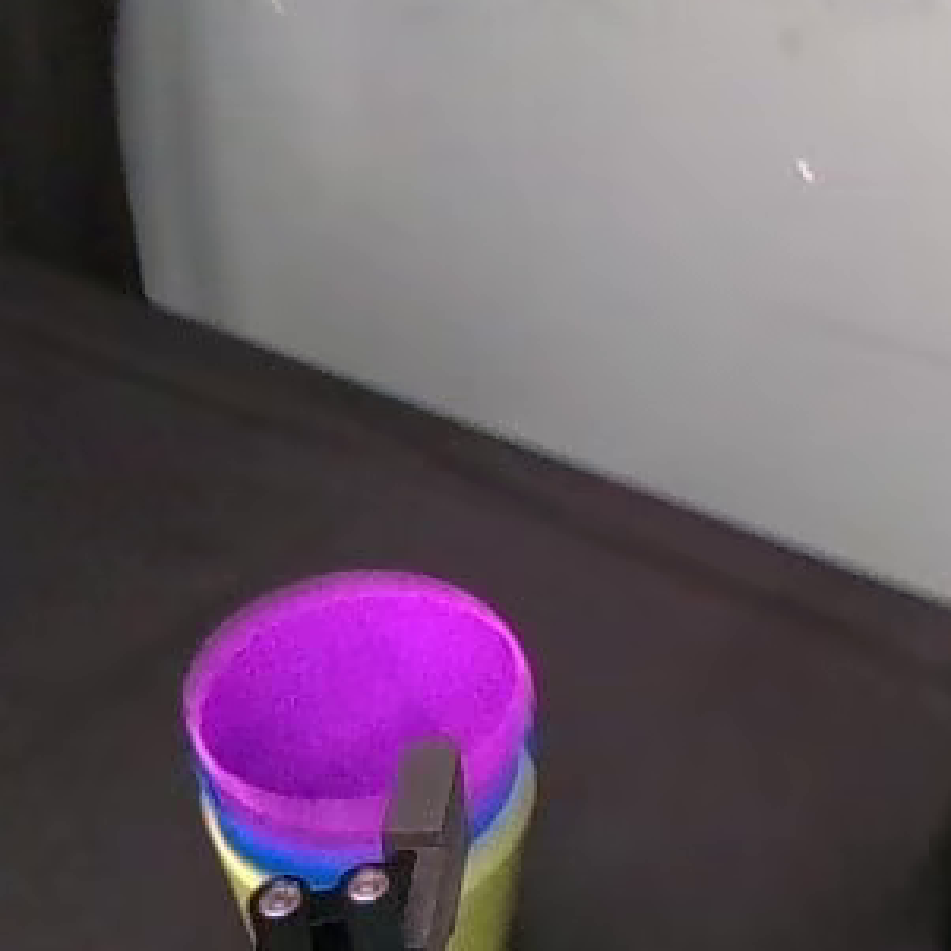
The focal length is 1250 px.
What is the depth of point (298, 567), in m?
0.432
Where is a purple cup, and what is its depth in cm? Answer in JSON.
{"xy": [327, 671], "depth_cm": 26.2}
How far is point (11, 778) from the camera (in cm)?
34.5
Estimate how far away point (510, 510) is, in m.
0.467
